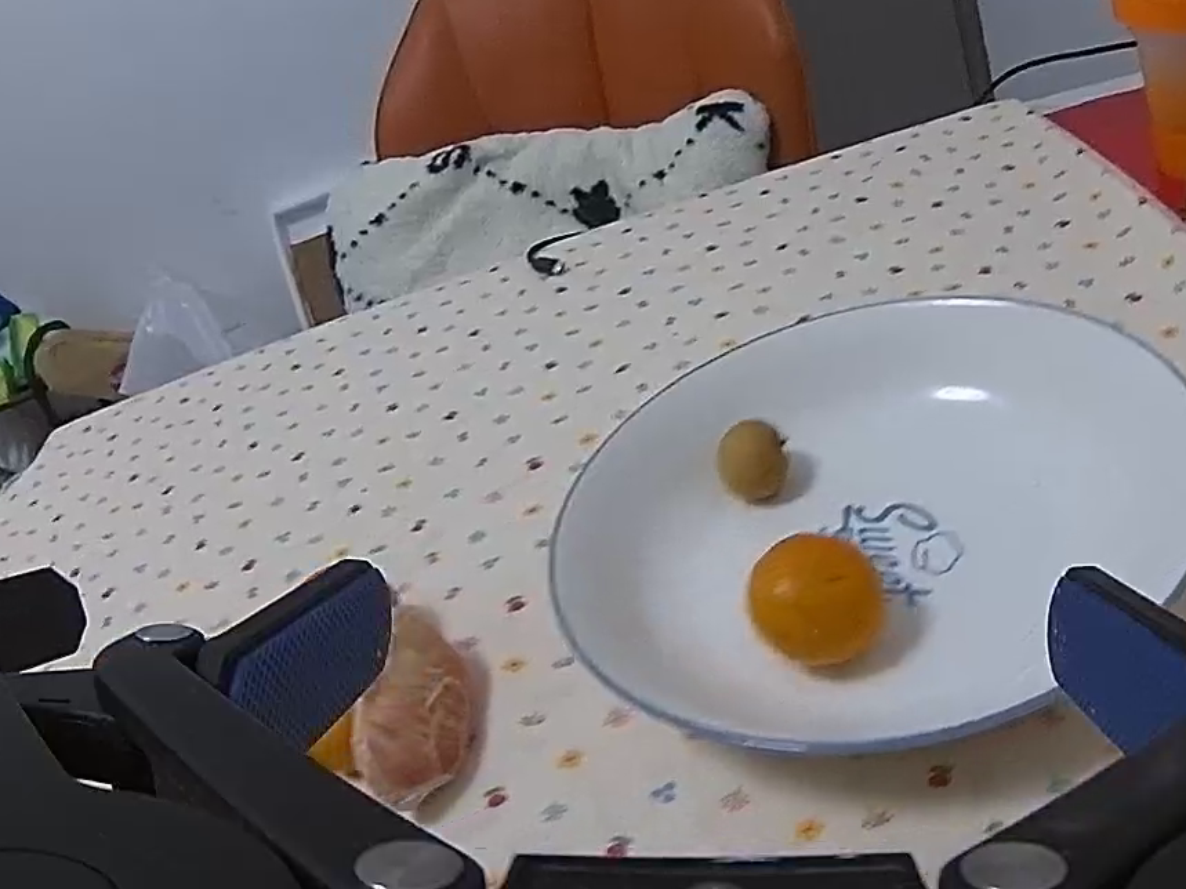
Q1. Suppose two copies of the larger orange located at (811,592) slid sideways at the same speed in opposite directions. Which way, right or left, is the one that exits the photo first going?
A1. right

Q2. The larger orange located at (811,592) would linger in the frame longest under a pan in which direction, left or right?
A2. right

